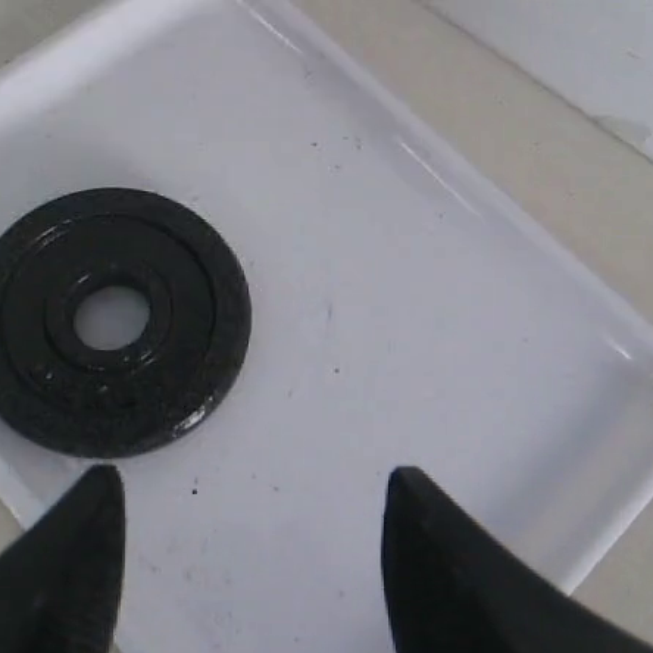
Q: With a tolerance of 4.4 cm, is the gripper pointed at the black plate at (108, 403)?
1) No
2) Yes
A: 1
Q: How far forward, along the gripper's axis, is the black plate at (108, 403) from the tips of the jaws?
1) 3.3 cm
2) 10.6 cm
3) 5.9 cm
4) 1.8 cm
A: 2
